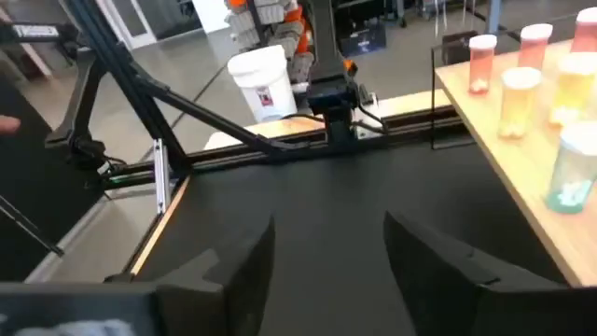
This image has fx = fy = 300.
**What's the spatial distance between point x=197, y=157 and point x=192, y=207?
A) 15.5 centimetres
B) 71.4 centimetres
C) 33.3 centimetres**
A

**Could you estimate how far point x=510, y=105 is from the camera?
A) 27.0 centimetres
B) 8.6 centimetres
C) 15.2 centimetres**
A

**Which of point x=197, y=157 and point x=232, y=251 is at the front, depth-wise?
A) point x=232, y=251
B) point x=197, y=157**
A

**What's the distance to point x=192, y=207 from the camera position?
A) 26.6 centimetres
B) 58.4 centimetres**
B

**Does point x=308, y=119 lie beyond 100 centimetres of the camera?
A) Yes
B) No**
B

**I want to know how far point x=170, y=253 is from the camera.
A) 108.5 centimetres
B) 234.7 centimetres
C) 50.2 centimetres
D) 23.2 centimetres**
C

**Give the 3D distance separating point x=287, y=294 and point x=232, y=251.
A) 22.2 centimetres
B) 34.4 centimetres
C) 53.3 centimetres**
B

